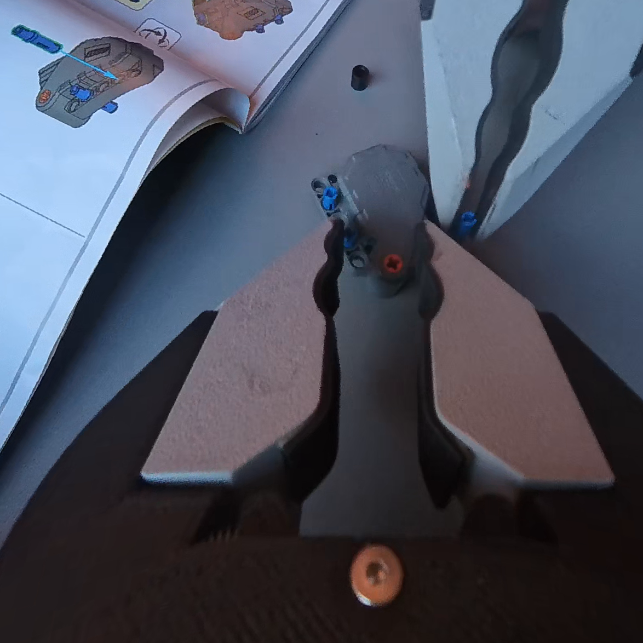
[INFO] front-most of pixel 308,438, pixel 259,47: Pixel 308,438
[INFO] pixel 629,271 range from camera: 17.2cm
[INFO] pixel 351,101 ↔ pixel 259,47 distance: 4.5cm
